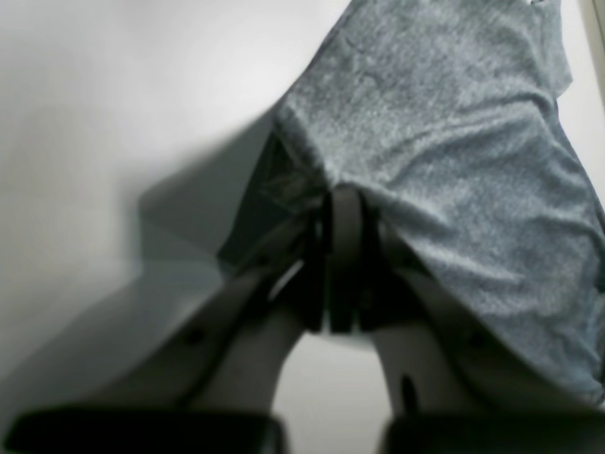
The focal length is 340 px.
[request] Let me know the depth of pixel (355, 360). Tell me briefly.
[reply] The picture puts pixel (355, 360) at a depth of 19.0 centimeters.
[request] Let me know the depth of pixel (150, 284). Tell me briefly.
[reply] The picture puts pixel (150, 284) at a depth of 13.7 centimeters.
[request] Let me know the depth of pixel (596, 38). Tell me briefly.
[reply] The picture puts pixel (596, 38) at a depth of 43.9 centimeters.
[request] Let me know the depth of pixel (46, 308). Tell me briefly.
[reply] The picture puts pixel (46, 308) at a depth of 12.1 centimeters.
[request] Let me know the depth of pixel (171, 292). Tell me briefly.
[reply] The picture puts pixel (171, 292) at a depth of 14.1 centimeters.
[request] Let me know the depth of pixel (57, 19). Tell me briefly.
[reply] The picture puts pixel (57, 19) at a depth of 11.9 centimeters.
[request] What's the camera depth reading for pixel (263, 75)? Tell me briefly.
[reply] The distance between the lens and pixel (263, 75) is 15.6 centimeters.
